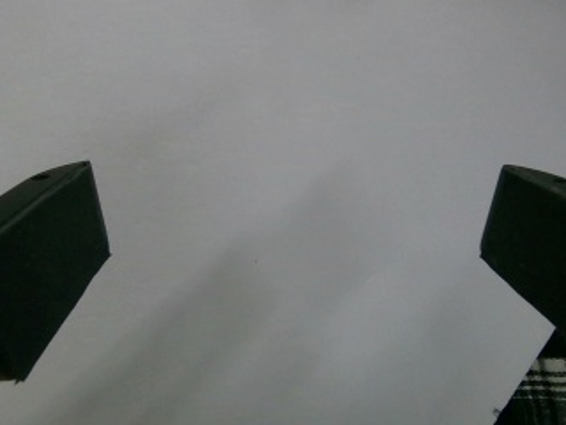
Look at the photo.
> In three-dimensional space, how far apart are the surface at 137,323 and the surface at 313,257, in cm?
Roughly 7.0 centimeters in a straight line.
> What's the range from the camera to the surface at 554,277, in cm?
Roughly 7.3 centimeters.
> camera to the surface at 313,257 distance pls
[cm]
The surface at 313,257 sits about 15.4 centimeters away.
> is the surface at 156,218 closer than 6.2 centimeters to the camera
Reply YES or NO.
NO.
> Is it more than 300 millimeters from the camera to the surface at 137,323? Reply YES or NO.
NO.
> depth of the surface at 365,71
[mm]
Estimated at 199 millimeters.
